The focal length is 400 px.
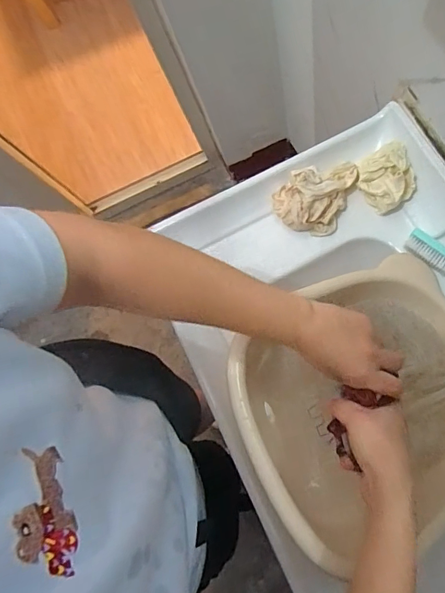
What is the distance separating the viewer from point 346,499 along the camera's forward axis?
51.9cm

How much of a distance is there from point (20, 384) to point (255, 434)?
0.242 m

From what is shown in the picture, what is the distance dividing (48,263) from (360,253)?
0.438m

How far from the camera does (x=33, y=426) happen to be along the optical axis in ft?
0.957

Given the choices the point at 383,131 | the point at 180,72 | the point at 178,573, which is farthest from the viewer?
the point at 180,72

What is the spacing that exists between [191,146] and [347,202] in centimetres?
125.2

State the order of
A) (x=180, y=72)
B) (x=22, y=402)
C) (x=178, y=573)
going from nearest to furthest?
(x=22, y=402), (x=178, y=573), (x=180, y=72)

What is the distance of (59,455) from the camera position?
0.975ft

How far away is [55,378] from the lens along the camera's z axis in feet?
1.109

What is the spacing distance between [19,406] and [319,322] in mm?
260

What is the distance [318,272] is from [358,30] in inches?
22.27

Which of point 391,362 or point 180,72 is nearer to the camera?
point 391,362

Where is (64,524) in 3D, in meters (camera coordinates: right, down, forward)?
(-0.085, 0.132, 0.278)

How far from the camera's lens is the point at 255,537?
1.309 meters

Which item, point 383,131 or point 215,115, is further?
point 215,115

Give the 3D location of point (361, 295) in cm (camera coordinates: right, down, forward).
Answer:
(21.5, -0.6, 57.1)

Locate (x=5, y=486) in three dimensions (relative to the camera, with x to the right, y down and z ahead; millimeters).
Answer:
(-108, 99, 259)

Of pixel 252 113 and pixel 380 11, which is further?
pixel 252 113

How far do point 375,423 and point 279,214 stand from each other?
0.343 metres

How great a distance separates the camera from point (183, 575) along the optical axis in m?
0.373

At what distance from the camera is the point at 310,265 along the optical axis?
61.1cm

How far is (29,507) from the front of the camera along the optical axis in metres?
0.265

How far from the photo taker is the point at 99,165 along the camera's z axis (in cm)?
185.2
